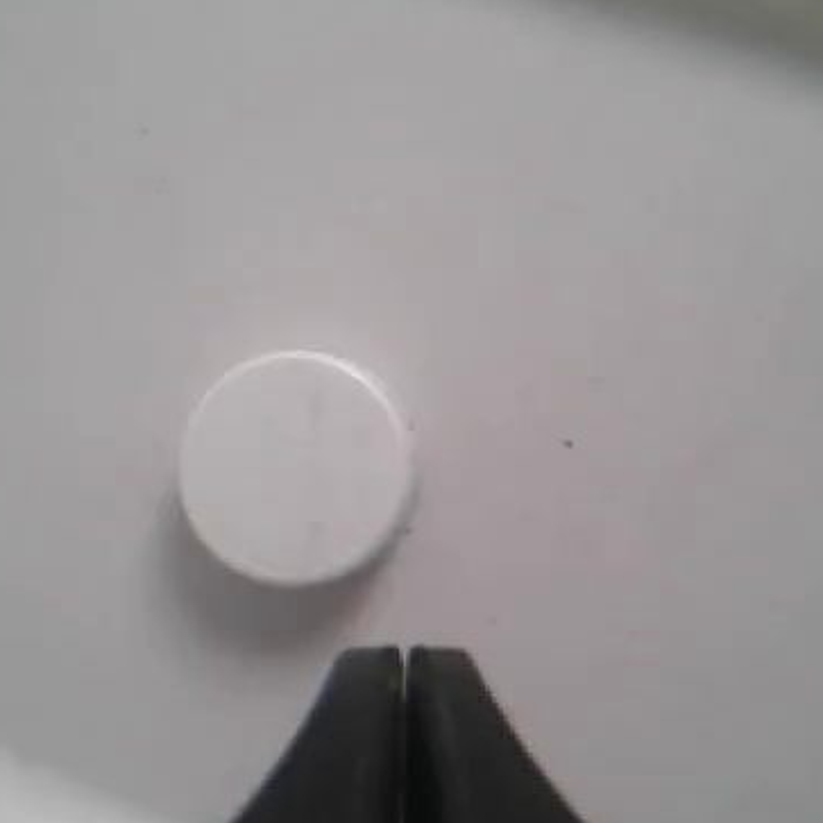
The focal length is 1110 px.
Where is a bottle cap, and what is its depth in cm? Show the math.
Location: (295, 463)
Opposite edges: (177, 469), (416, 469)
Size in the image = 416 - 177 = 239 px
True size ~ 4.2 cm
Depth = focal length * true size / size in the image = 1110 * 4.2 / 239 = 19.5 cm
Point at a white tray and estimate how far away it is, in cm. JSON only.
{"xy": [769, 282], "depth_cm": 19.3}
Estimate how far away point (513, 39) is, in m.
0.20
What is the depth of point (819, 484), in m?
0.19
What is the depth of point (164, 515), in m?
0.20
